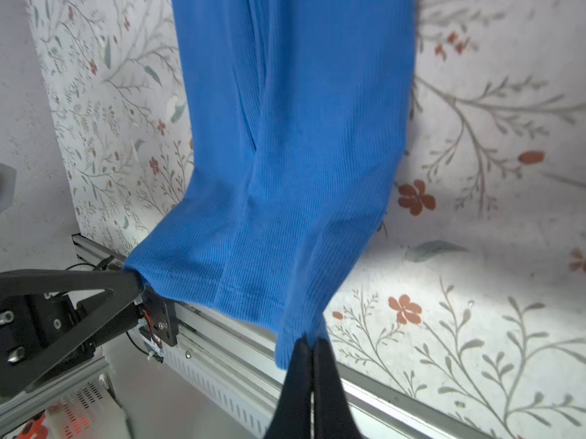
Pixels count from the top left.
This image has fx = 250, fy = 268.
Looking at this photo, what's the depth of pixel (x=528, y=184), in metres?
~0.10 metres
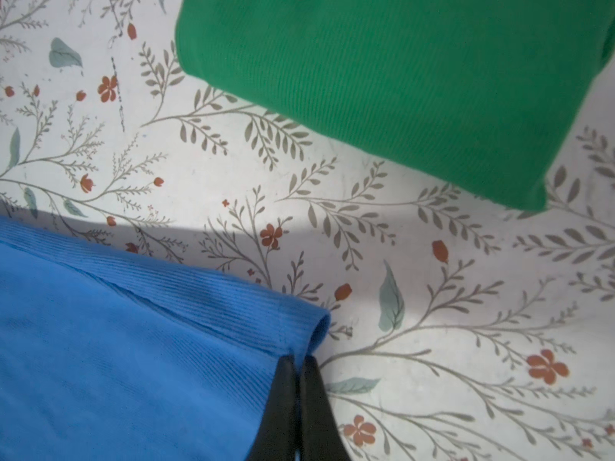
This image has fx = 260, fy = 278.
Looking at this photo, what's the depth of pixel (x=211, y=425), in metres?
~0.15 metres
